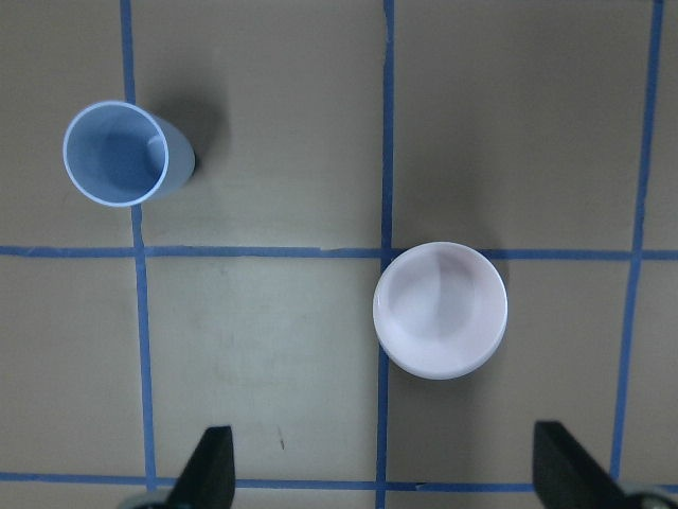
- the point at 543,180 camera distance: 46.0 centimeters
- sensor-to-point at 172,375 distance: 49.2 centimeters
- the point at 27,313 distance to camera: 48.5 centimeters
- camera range to the point at 408,49: 44.5 centimeters
- the point at 433,314 z-depth: 47.5 centimeters
